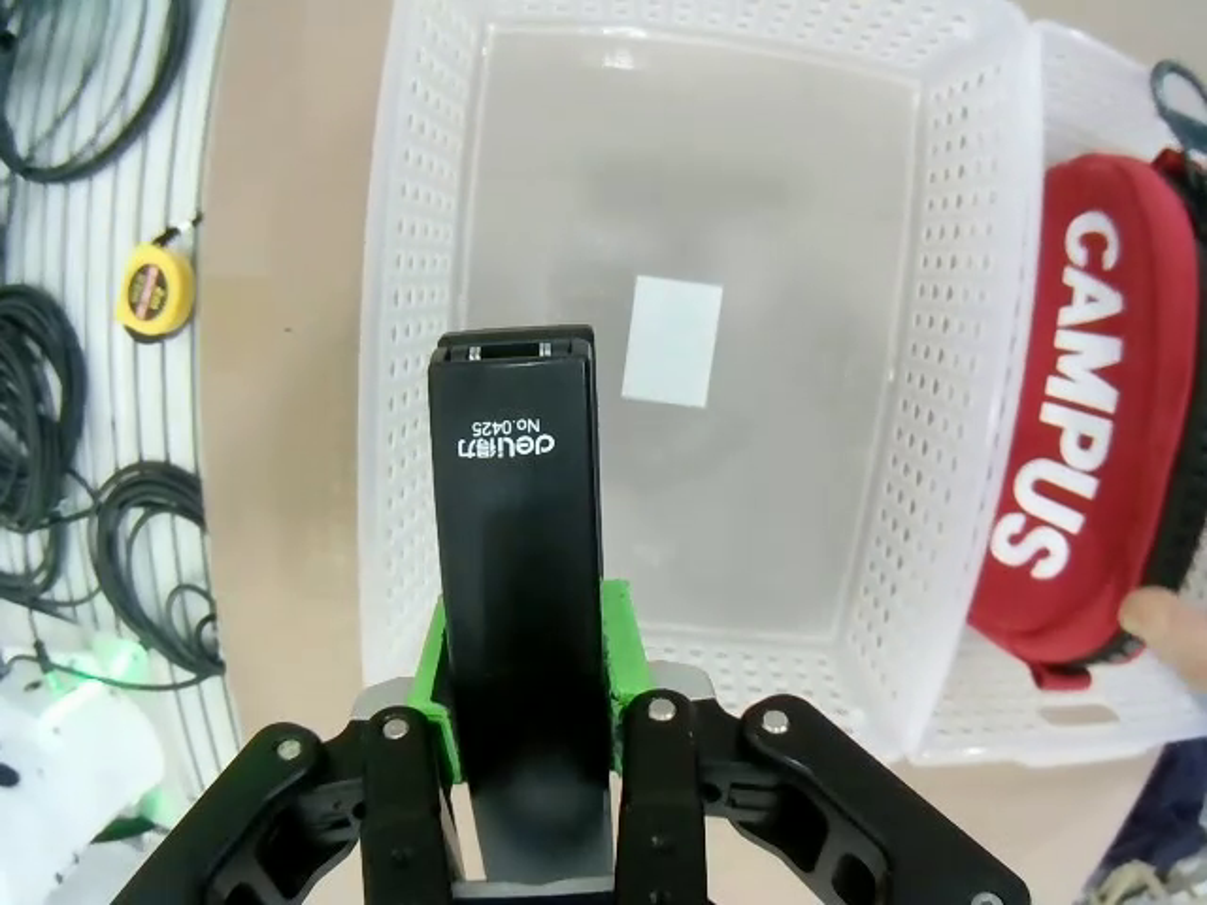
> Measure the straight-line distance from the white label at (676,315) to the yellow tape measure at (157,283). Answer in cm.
35.0 centimetres
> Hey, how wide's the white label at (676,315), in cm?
3.5 centimetres
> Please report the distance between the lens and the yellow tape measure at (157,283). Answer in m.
0.376 metres
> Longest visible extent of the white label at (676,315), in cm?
5.0 centimetres
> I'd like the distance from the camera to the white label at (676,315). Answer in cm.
26.8 centimetres
